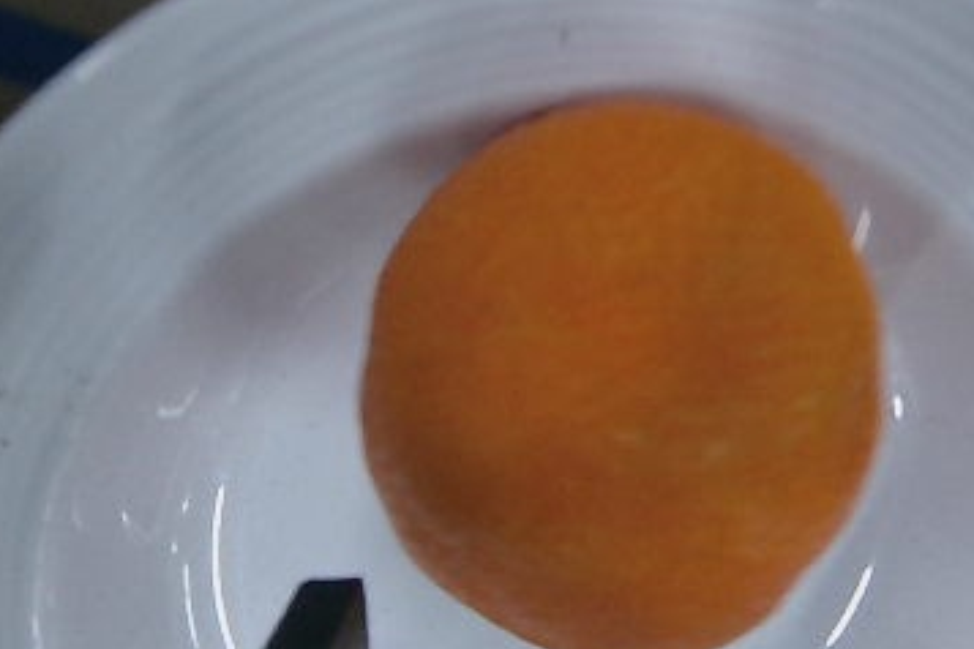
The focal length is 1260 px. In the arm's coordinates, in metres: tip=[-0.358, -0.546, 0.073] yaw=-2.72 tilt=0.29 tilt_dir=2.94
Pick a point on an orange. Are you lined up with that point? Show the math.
Orange: at (620, 374)
Going straight down, the gripper lands at: (701, 531)
Gap right in the picture ≈ -0.010 m
Gap up in the picture ≈ 0.023 m
Picture right, in the arm's axes = (cos(yaw), sin(yaw)) = (cos(-2.72), sin(-2.72)) = (-0.912, -0.409)
Picture up, in the arm's axes = (-sin(yaw), cos(yaw)) = (0.409, -0.912)
Move = gap right × picture right + gap up × picture up = -0.010 × (-0.912, -0.409) + 0.023 × (0.409, -0.912) = (0.019, -0.017) m
Target = tip + move = (-0.358, -0.546) + (0.019, -0.017) = (-0.339, -0.563) m
Distance to move = √(0.019² + (-0.017)²) = 0.025 m
Lined up (within 0.02 m)? 0.025 ≥ 0.02, so no
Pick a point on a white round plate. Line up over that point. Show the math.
White round plate: at (85, 462)
Going straight down, the gripper lands at: (701, 531)
Gap right in the picture ≈ -0.086 m
Gap up in the picture ≈ 0.004 m
Picture right, in the arm's axes = (cos(yaw), sin(yaw)) = (cos(-2.72), sin(-2.72)) = (-0.912, -0.409)
Picture up, in the arm's axes = (-sin(yaw), cos(yaw)) = (0.409, -0.912)
Move = gap right × picture right + gap up × picture up = -0.086 × (-0.912, -0.409) + 0.004 × (0.409, -0.912) = (0.080, 0.032) m
Target = tip + move = (-0.358, -0.546) + (0.080, 0.032) = (-0.278, -0.514) m
Distance to move = √(0.080² + 0.032²) = 0.086 m
Lined up already (within 0.02 m)? 0.086 ≥ 0.02, so no
